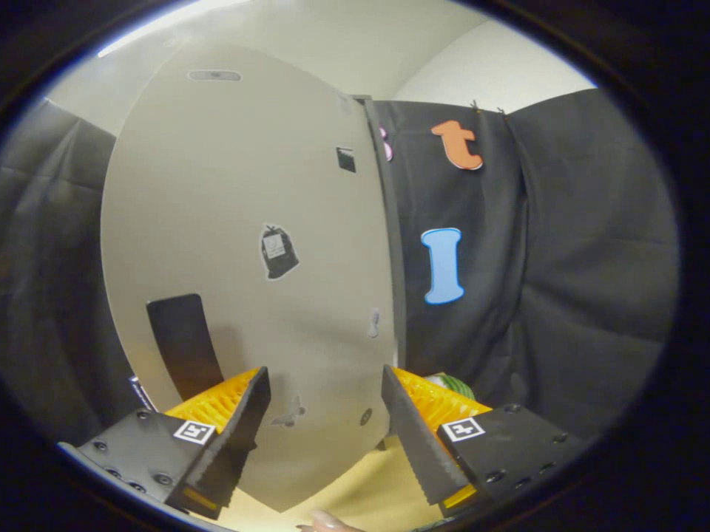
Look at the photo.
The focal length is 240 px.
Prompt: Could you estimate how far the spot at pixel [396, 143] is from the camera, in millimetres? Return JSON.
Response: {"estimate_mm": 871}

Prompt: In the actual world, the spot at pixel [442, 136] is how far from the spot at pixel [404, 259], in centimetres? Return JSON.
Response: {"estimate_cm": 65.3}

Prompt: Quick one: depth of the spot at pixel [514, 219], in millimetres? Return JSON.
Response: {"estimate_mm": 884}

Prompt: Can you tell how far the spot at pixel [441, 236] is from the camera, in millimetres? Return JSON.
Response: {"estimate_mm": 907}

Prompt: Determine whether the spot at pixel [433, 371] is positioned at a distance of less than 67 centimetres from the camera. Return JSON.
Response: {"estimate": false}

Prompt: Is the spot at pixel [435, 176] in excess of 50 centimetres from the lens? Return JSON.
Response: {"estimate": true}

